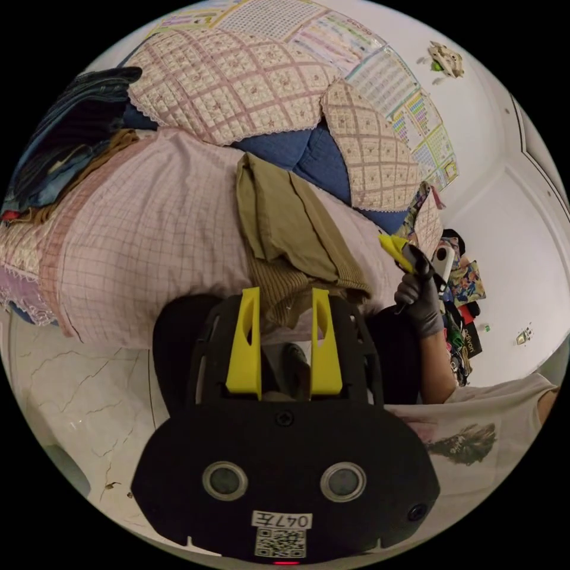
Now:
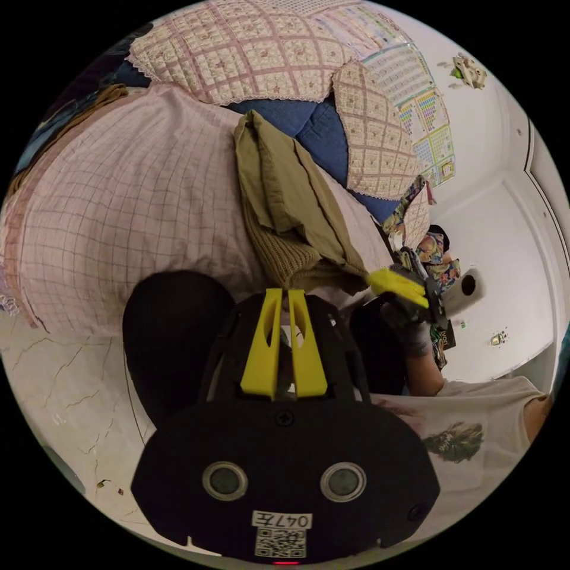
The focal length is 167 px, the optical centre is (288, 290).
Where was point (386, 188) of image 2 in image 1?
[391, 200]
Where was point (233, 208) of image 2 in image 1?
[238, 242]
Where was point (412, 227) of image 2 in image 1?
[424, 235]
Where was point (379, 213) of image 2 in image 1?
[388, 226]
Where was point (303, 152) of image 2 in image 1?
[298, 182]
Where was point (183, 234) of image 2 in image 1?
[200, 266]
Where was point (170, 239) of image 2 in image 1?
[190, 270]
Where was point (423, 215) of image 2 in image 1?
[433, 221]
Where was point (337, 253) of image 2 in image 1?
[329, 271]
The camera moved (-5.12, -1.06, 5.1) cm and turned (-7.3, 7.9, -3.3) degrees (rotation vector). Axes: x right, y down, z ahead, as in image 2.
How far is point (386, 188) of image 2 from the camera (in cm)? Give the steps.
Same point in image 1: (391, 200)
Lens distortion: too large to triangulate
Estimated depth ≈ 102.0 cm
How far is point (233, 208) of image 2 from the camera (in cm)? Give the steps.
Same point in image 1: (238, 242)
Lens distortion: too large to triangulate
Estimated depth ≈ 25.2 cm
